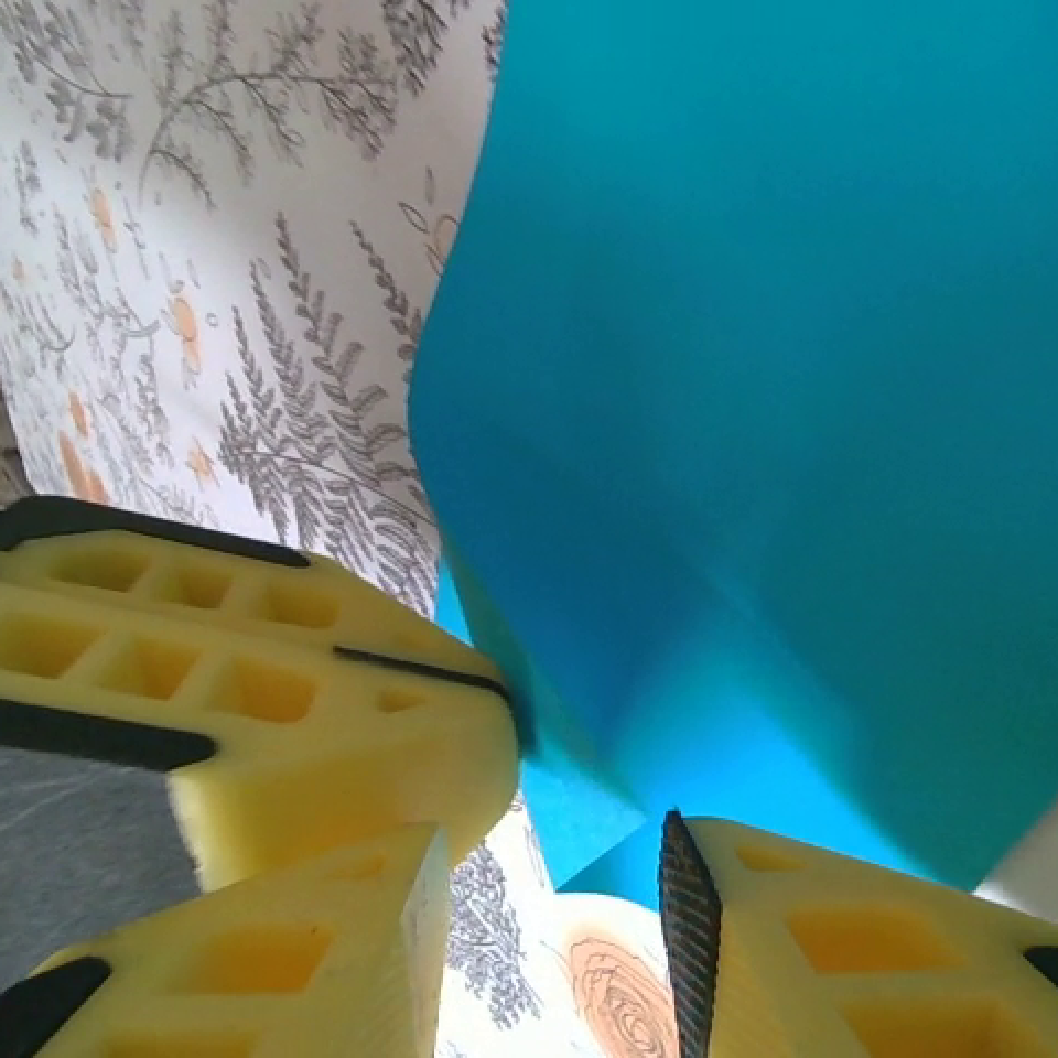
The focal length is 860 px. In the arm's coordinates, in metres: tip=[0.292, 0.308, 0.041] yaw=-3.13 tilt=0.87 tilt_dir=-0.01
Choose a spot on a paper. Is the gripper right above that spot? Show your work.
Paper: at (578, 805)
Spot straight below the gripper: (737, 740)
Gap right in the picture ≈ -0.021 m
Gap up in the picture ≈ -0.021 m
Picture right, in the arm's axes = (cos(yaw), sin(yaw)) = (cos(-3.13), sin(-3.13)) = (-1.000, -0.012)
Picture up, in the arm's axes = (-sin(yaw), cos(yaw)) = (0.012, -1.000)
Move = gap right × picture right + gap up × picture up = -0.021 × (-1.000, -0.012) + (-0.021) × (0.012, -1.000) = (0.021, 0.021) m
Target = tip + move = (0.292, 0.308) + (0.021, 0.021) = (0.313, 0.329) m
Distance to move = √(0.021² + 0.021²) = 0.030 m
Lined up (within 0.02 m)? 0.030 ≥ 0.02, so no
